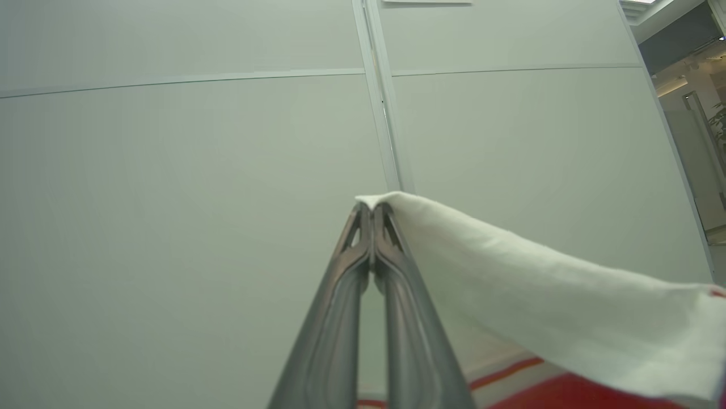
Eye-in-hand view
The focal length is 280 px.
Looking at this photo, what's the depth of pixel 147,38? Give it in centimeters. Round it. 66
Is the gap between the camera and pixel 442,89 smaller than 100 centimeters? Yep.
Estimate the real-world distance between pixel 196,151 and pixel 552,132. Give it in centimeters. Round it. 98
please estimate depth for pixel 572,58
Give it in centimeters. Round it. 92
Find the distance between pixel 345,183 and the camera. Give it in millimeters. 678
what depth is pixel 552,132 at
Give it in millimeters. 834
